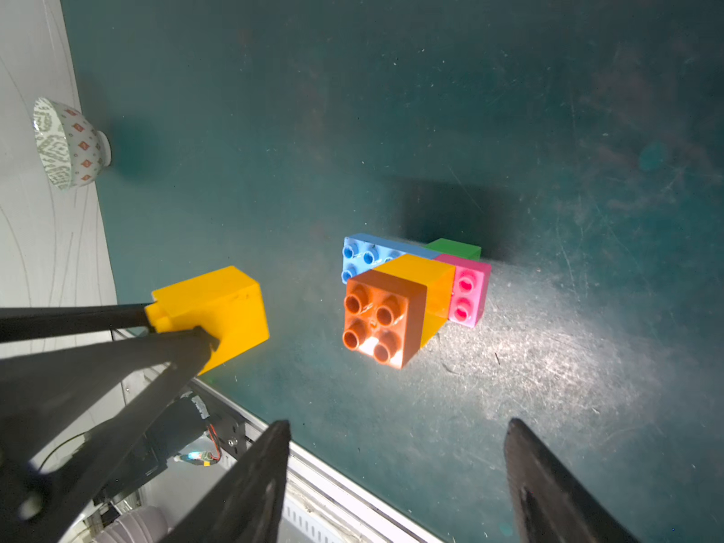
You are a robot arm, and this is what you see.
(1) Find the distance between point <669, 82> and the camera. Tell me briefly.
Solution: Along the camera's viewing axis, point <669, 82> is 144 mm out.
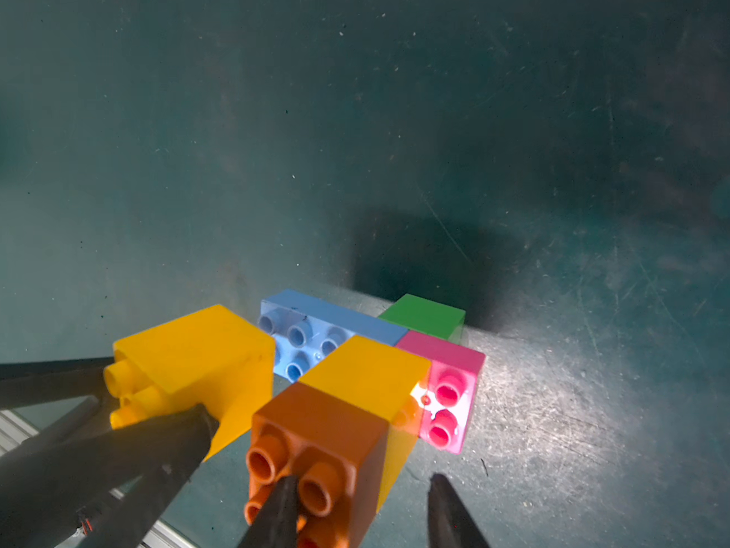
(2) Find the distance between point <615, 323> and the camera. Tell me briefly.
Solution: Along the camera's viewing axis, point <615, 323> is 162 mm out.
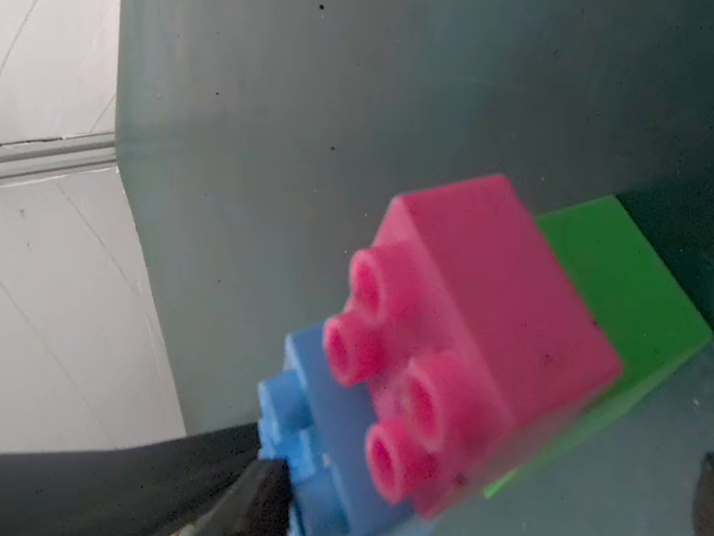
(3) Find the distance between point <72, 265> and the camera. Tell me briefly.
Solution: Along the camera's viewing axis, point <72, 265> is 838 mm out.
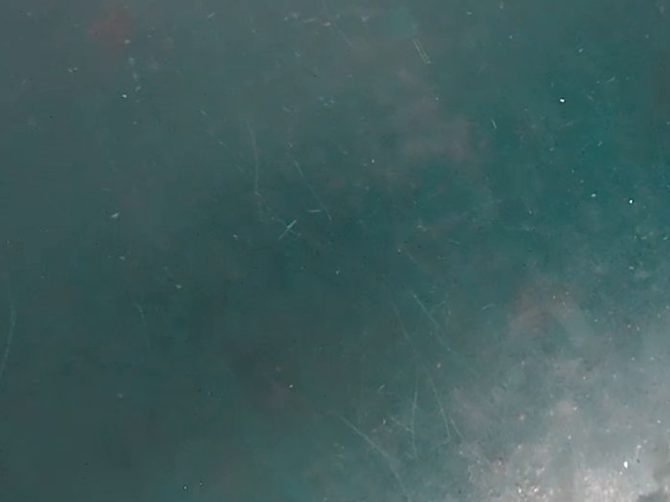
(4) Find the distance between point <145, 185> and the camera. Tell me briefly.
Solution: Along the camera's viewing axis, point <145, 185> is 258 mm out.
